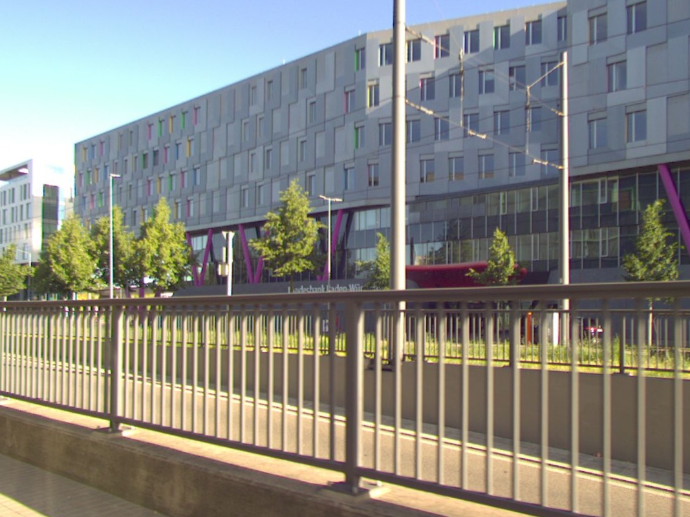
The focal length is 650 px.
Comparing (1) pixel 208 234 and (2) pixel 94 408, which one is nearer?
(2) pixel 94 408

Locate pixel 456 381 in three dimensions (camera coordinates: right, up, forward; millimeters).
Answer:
(2057, -2220, 11798)

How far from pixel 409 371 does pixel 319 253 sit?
42733 mm

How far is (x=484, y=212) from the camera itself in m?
53.7

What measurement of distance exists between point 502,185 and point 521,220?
612cm

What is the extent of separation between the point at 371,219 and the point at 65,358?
5792 cm

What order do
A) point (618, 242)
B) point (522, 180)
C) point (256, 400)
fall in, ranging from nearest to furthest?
1. point (256, 400)
2. point (618, 242)
3. point (522, 180)

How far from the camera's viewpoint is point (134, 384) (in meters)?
17.2

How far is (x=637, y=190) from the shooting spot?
45.5 meters

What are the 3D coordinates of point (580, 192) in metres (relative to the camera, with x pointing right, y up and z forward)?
(17.60, 4.81, 48.26)

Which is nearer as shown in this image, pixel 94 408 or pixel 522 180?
pixel 94 408

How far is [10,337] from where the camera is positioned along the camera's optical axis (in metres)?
6.23

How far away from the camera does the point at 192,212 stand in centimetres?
8077

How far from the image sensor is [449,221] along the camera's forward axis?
56.1 metres

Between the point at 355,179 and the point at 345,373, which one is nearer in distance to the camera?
the point at 345,373

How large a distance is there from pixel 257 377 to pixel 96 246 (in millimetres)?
60849

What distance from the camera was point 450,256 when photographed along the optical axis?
62.2 m

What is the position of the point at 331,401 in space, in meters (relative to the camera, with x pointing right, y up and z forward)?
(-0.30, -3.04, 13.91)

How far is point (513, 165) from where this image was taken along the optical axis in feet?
186

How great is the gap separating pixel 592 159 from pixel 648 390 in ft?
134

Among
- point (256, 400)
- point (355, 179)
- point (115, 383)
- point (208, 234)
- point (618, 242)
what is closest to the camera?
point (256, 400)

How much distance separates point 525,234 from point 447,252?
40.6 ft

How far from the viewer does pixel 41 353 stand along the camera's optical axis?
567cm
